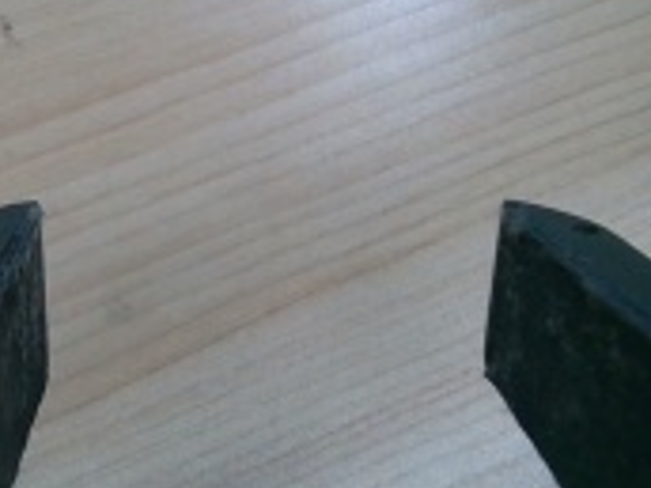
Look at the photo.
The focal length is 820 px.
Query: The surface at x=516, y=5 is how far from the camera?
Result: About 8.6 inches.
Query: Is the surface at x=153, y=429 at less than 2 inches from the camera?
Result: No.
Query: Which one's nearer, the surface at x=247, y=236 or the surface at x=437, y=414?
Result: The surface at x=437, y=414.
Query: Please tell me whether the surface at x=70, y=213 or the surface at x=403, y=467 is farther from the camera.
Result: The surface at x=70, y=213.
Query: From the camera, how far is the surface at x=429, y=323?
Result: About 6.2 inches.
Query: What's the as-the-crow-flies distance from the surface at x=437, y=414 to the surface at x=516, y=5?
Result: About 4.7 inches.
